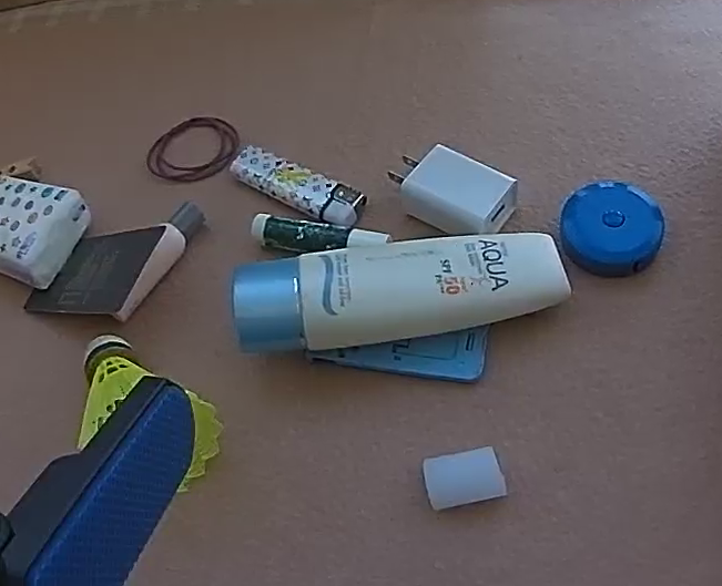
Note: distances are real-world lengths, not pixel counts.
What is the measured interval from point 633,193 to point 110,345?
258 mm

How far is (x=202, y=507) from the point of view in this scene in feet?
0.917

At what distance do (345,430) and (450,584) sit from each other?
0.259 ft

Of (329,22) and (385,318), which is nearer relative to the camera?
(385,318)

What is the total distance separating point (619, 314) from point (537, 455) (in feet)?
0.250

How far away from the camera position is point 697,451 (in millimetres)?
250

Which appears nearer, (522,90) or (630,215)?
(630,215)

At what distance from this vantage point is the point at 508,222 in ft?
1.080

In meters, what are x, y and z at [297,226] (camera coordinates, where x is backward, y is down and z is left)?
(-0.331, -0.032, 0.031)

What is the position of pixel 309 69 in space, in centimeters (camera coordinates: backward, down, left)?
(-42.1, -14.1, 3.5)

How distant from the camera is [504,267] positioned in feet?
0.936

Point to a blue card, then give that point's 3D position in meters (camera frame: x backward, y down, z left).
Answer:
(414, 358), at (-0.294, 0.028, -0.022)

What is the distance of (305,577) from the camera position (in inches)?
10.10

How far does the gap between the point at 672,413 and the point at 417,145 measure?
196 millimetres

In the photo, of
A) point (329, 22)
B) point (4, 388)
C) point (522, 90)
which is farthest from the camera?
point (329, 22)

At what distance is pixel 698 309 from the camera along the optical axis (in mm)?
283

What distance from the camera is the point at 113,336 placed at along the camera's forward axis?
1.028 ft

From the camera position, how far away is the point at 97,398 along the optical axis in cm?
28.2
